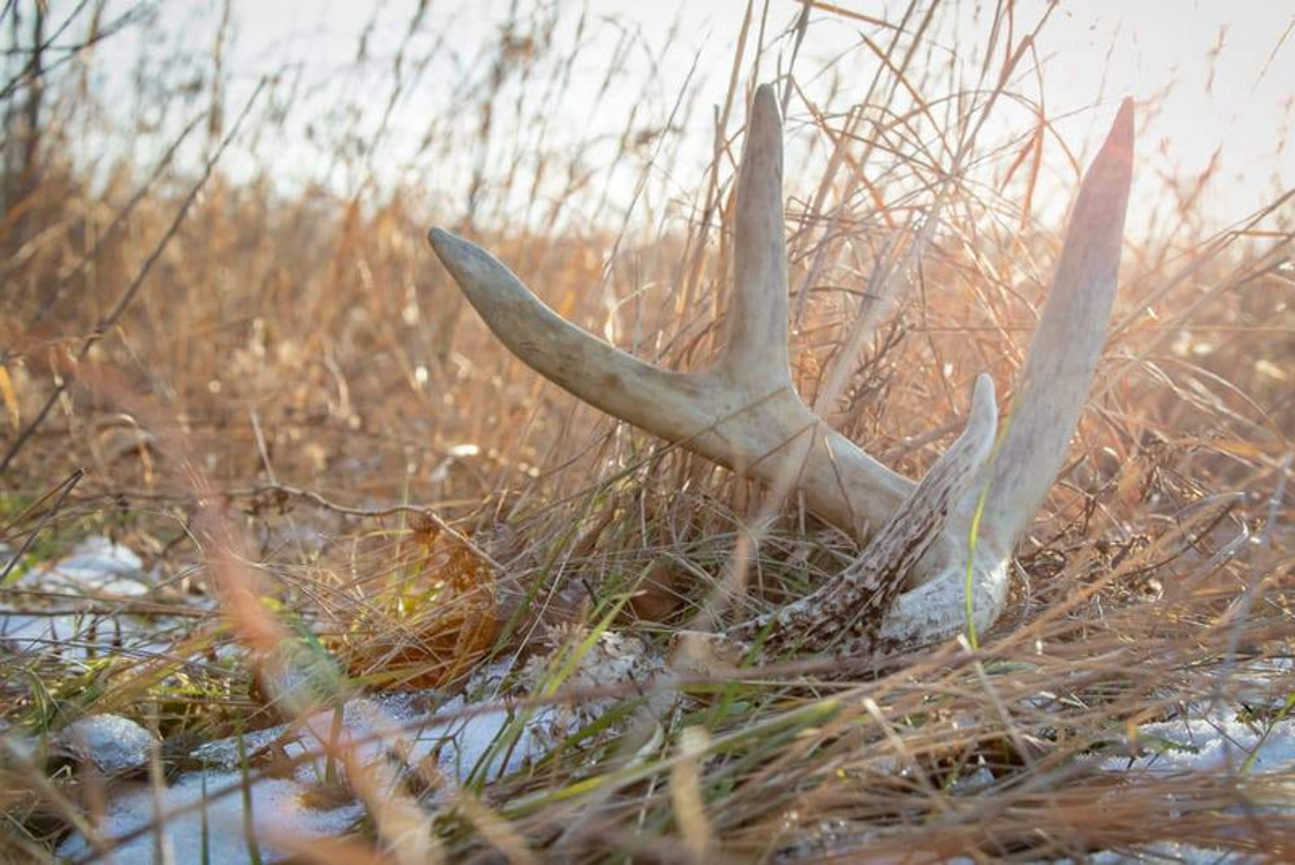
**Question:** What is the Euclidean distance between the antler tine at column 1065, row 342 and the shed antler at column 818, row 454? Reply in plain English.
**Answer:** It's about 13.0 centimetres.

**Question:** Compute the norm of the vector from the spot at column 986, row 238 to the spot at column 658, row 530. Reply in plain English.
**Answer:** Best guess: 26.7 centimetres.

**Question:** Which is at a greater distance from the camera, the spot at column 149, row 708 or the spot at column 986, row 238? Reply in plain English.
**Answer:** Looks like the spot at column 986, row 238.

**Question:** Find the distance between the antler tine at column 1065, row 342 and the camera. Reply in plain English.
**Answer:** I'd estimate 78.7 centimetres.

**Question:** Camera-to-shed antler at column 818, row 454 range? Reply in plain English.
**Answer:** Depth: 78.9 centimetres.

